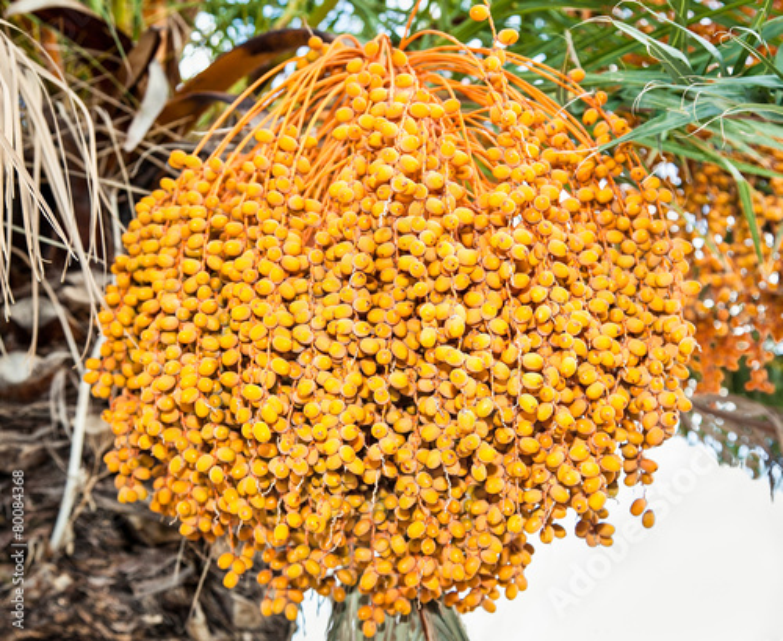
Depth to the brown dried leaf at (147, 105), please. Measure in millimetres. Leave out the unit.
1207
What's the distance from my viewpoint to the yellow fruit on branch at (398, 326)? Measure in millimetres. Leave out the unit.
954
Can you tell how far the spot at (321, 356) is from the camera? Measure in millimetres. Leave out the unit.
953
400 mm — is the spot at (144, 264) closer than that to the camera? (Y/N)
N
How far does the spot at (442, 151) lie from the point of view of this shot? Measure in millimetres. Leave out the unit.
961
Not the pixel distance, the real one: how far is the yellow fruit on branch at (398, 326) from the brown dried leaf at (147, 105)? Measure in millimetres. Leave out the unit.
443
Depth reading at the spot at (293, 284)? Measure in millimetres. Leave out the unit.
976
